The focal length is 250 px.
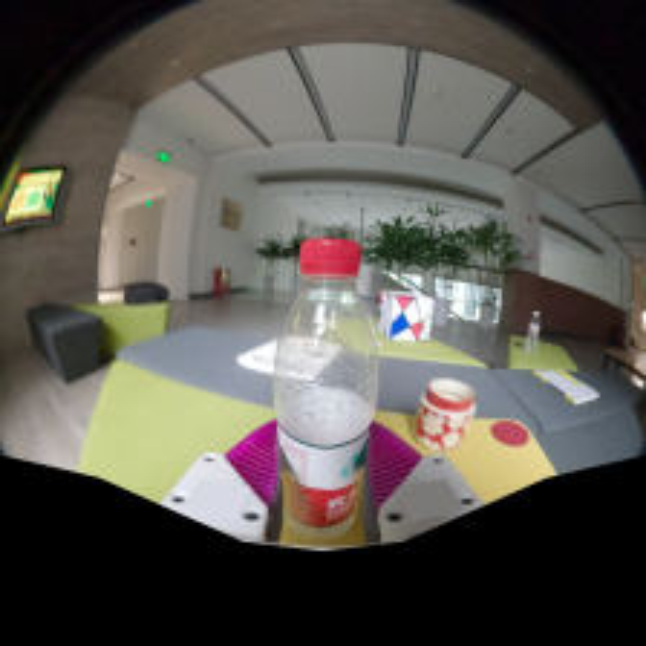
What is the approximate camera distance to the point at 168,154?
2947 millimetres

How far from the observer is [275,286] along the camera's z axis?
24.438 ft

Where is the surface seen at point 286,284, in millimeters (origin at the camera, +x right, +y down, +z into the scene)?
(-1095, -1145, 7476)

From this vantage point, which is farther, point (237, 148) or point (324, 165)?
point (324, 165)

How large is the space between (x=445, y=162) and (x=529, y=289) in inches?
110.30

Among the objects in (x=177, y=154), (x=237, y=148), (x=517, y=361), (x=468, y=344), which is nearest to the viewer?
(x=517, y=361)

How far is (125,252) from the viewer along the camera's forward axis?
19.469 feet

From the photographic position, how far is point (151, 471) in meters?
0.249

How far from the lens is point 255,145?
12.562ft

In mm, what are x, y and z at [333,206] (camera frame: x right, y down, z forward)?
(308, -3695, 7454)

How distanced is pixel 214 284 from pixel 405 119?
4.869 m

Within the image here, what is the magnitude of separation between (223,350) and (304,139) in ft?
14.598

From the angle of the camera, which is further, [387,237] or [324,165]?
[324,165]

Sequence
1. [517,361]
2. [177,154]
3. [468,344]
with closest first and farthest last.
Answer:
[517,361] → [468,344] → [177,154]

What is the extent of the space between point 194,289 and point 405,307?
15.571 feet

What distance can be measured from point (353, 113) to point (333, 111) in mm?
298

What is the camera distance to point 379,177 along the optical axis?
5139 mm

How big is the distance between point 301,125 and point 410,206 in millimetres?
4470

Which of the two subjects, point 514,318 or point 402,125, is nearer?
point 402,125

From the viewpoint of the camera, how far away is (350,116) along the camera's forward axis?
2794 millimetres

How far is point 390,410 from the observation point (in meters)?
0.524

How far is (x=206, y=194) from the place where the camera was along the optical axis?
4308mm

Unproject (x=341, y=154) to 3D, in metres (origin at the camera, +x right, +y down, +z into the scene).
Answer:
(0.350, -3.207, 4.036)
